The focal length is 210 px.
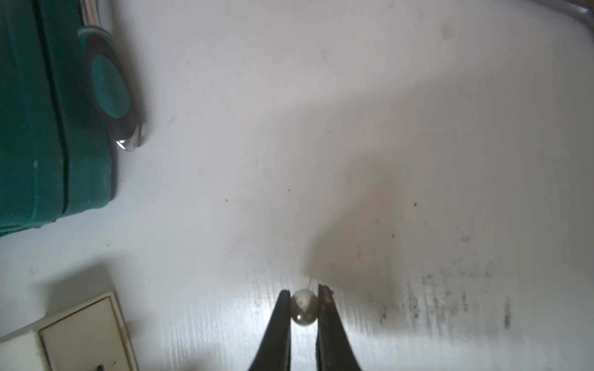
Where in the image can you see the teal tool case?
(43, 128)

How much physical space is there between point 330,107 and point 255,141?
0.041 meters

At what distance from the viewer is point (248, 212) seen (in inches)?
4.44

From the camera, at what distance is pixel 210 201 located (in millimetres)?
117

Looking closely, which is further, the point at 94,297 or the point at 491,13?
the point at 94,297

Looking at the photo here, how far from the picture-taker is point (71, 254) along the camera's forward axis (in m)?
0.142

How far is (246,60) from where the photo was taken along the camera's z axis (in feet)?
0.362

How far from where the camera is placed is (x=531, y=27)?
3.30 inches

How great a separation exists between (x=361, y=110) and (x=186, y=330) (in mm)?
148

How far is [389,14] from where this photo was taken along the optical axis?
0.095 m

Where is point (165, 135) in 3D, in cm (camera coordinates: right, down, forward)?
(-7.7, -2.8, 12.3)

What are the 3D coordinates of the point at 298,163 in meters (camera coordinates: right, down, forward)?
(0.001, -0.010, 0.106)

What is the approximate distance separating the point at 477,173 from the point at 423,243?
3.5 centimetres

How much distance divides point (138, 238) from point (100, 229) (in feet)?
0.101

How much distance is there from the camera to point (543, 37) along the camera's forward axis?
0.083 meters

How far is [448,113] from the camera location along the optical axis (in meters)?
0.091

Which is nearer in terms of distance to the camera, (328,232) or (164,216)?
(328,232)

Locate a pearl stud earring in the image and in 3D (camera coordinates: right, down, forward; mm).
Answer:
[303, 311], at (3, 50, 90)

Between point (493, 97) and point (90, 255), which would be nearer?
point (493, 97)
